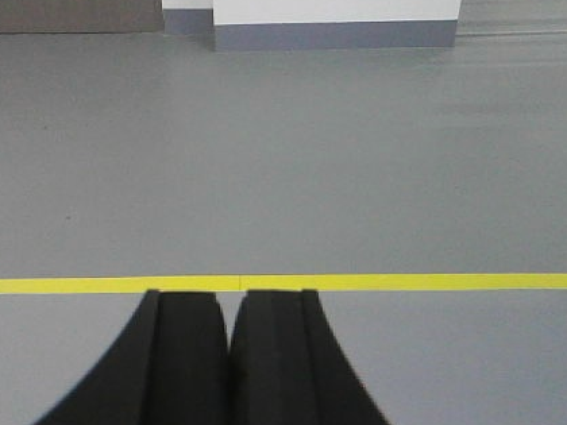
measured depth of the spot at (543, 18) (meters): 2.75
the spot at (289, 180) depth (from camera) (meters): 1.83
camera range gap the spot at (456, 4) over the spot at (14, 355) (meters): 1.29
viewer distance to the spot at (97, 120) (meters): 2.11
